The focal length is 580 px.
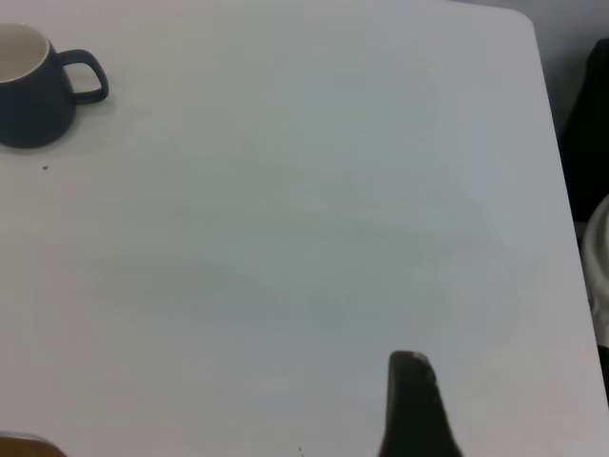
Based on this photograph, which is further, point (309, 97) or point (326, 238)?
point (309, 97)

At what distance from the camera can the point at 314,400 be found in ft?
1.507

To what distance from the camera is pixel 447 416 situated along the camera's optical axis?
45.9cm

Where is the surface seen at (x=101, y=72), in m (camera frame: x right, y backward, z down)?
(-0.191, -0.565, -0.155)

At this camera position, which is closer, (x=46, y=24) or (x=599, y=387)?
(x=599, y=387)

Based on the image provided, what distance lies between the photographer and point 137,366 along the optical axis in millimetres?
464

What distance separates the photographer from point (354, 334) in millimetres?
490

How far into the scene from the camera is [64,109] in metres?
0.545

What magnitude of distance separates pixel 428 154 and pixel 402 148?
28 millimetres

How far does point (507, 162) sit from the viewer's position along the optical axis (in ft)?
1.953

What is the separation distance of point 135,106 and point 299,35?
207mm

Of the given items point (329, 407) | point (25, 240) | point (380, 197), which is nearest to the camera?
point (329, 407)

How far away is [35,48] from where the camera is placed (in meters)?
0.514

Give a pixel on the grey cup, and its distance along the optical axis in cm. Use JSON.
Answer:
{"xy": [33, 94], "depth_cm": 49.7}

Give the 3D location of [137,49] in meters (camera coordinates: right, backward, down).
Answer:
(-0.177, -0.639, -0.201)

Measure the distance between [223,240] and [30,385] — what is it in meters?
0.192

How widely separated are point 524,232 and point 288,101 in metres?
0.273

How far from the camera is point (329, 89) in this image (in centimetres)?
63.0
